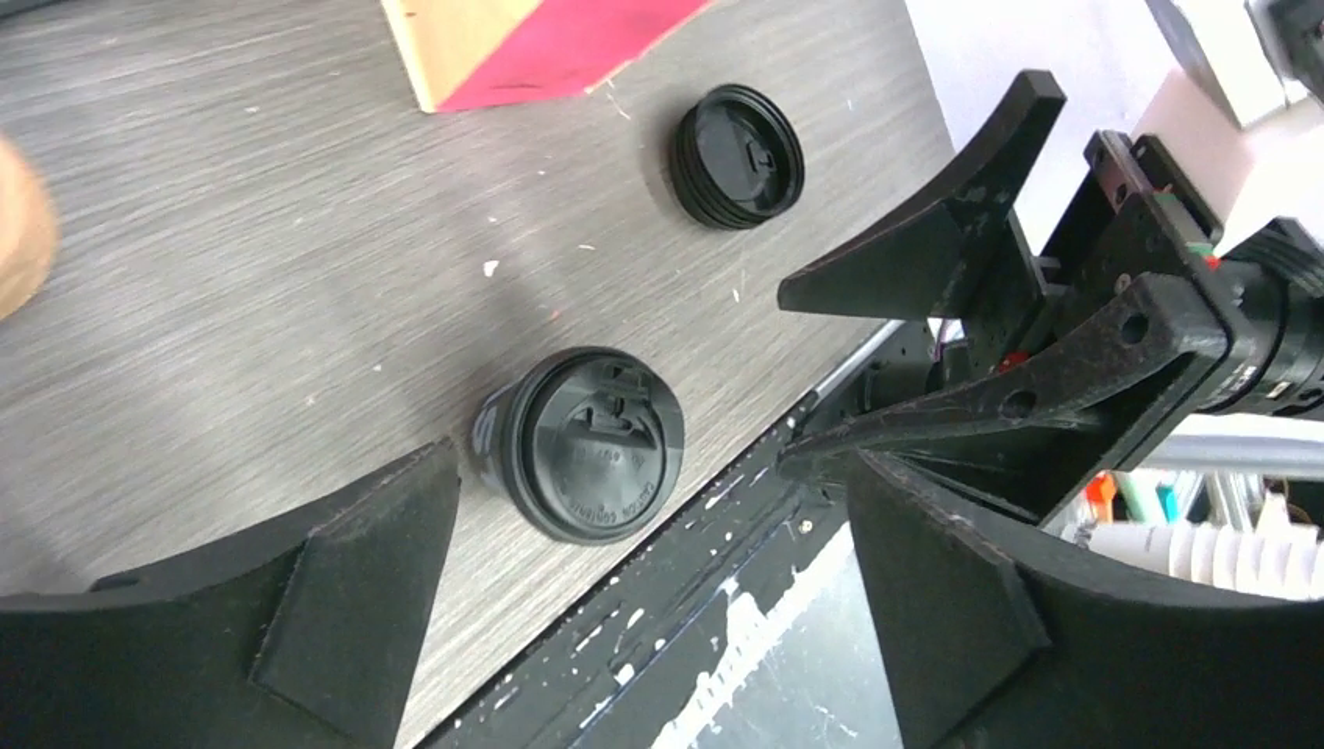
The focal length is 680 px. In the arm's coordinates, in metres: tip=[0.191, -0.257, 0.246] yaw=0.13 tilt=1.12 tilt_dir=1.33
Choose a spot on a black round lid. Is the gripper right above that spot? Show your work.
Black round lid: at (605, 425)
Spot straight below the gripper: (373, 461)
Offset right in the picture ~ 0.070 m
Offset up in the picture ~ 0.015 m
Picture right, in the arm's axes = (cos(yaw), sin(yaw)) = (cos(0.13), sin(0.13)) = (0.992, 0.130)
Picture up, in the arm's axes = (-sin(yaw), cos(yaw)) = (-0.130, 0.992)
Move = offset right * picture right + offset up * picture up = 0.070 * (0.992, 0.130) + 0.015 * (-0.130, 0.992) = (0.067, 0.024) m
Goal = tip + move = (0.191, -0.257) + (0.067, 0.024) = (0.258, -0.233) m
Length of the move = sqrt(0.067**2 + 0.024**2) = 0.071 m
Lined up (within 0.02 m)? 0.071 >= 0.02, so no
